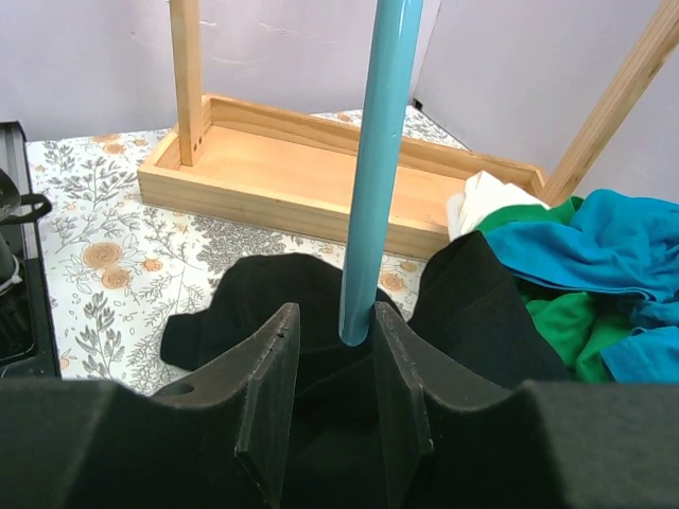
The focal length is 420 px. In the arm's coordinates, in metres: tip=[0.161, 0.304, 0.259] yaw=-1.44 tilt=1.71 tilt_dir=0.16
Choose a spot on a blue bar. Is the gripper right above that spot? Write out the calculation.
Blue bar: at (397, 20)
Going straight down, the gripper lands at: (335, 312)
Gap right in the image ≈ 0.001 m
Gap up in the image ≈ 0.020 m
Image right, in the arm's axes = (cos(yaw), sin(yaw)) = (cos(-1.44), sin(-1.44)) = (0.130, -0.991)
Image up, in the arm's axes = (-sin(yaw), cos(yaw)) = (0.991, 0.130)
Move = gap right · image right + gap up · image up = 0.001 · (0.130, -0.991) + 0.020 · (0.991, 0.130) = (0.020, 0.002) m
New position = tip + move = (0.161, 0.304) + (0.020, 0.002) = (0.181, 0.306) m
Distance to move = √(0.020² + 0.002²) = 0.02010 m
Lined up (within 0.02 m)? 0.02010 ≥ 0.02, so no
